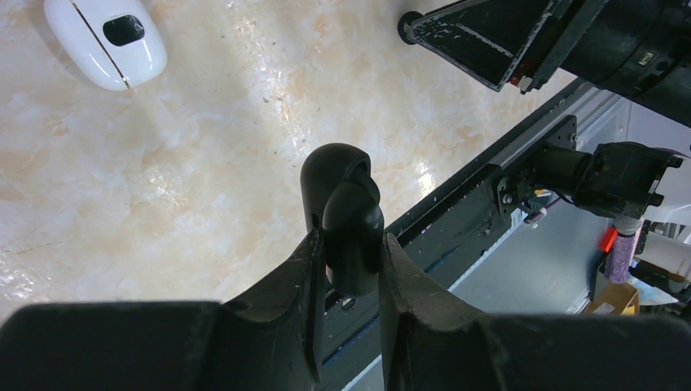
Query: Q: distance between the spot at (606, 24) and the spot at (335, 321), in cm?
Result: 33.8 cm
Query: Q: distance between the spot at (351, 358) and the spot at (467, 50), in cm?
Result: 34.2 cm
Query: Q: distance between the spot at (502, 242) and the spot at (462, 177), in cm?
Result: 16.2 cm
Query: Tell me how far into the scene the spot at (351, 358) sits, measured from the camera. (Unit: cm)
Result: 40.7 cm
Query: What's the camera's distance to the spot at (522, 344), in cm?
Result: 3.3 cm
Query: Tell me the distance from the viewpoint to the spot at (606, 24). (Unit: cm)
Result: 21.0 cm
